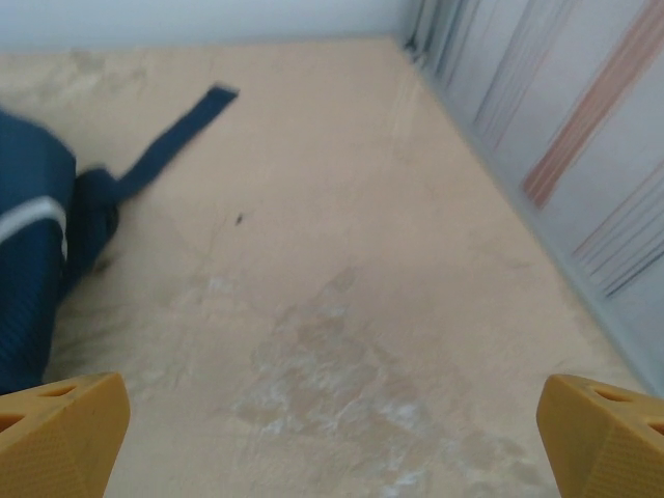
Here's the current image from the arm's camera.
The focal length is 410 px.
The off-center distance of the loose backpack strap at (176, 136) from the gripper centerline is 134 millimetres to the left.
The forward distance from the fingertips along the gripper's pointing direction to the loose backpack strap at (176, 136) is 276 millimetres.
